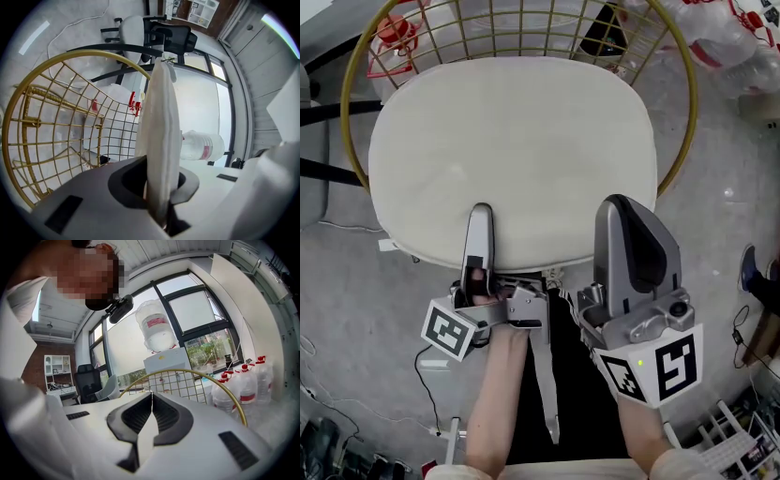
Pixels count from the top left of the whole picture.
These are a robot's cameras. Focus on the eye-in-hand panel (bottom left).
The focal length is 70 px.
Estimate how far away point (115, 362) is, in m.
1.571
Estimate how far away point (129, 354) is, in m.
1.402
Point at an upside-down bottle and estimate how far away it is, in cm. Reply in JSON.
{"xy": [155, 329], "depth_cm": 49.9}
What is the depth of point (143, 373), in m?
1.288
